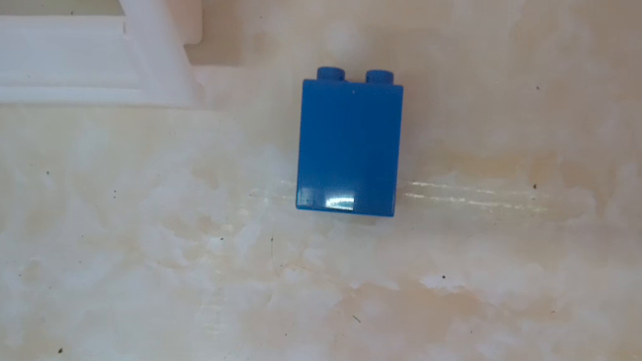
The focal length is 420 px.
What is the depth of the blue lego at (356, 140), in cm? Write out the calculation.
True size ≈ 3.1 cm
Opposite edges: (300, 137), (399, 144)
Apparent size = √((399 - 300)² + (144 - 137)²) = 99 px
Distance = focal length · true size / apparent size = 420 · 3.1 / 99 = 13.2 cm
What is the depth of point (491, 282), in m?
0.164
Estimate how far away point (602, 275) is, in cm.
16.1
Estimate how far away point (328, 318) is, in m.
0.169
